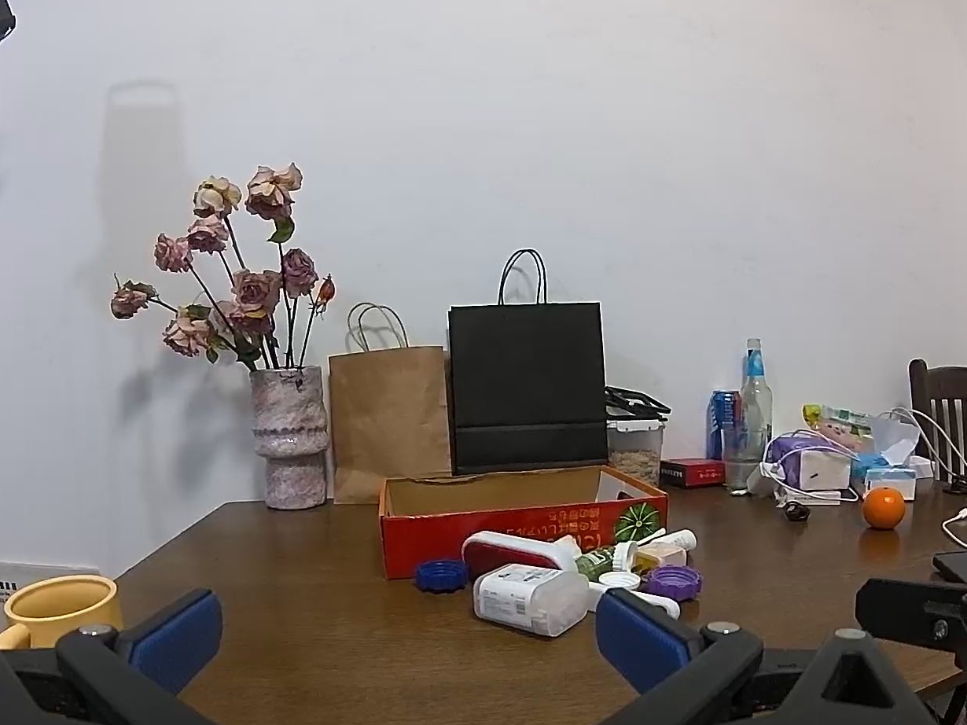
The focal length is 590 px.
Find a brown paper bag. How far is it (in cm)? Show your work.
Position in the image: (389, 398)
Opposite edges: (330, 404), (446, 399)
Size in the image = sqrt((446 - 330)**2 + (404 - 399)**2) = 116 px
True size ~ 20.6 cm
Depth = focal length * true size / size in the image = 590 * 20.6 / 116 = 104.8 cm
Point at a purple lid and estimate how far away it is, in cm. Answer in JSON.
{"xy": [678, 583], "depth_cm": 49.6}
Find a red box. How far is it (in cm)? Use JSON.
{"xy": [428, 519], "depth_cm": 61.5}
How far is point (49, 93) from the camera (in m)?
1.00
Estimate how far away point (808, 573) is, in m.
0.52
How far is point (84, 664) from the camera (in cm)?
7.9
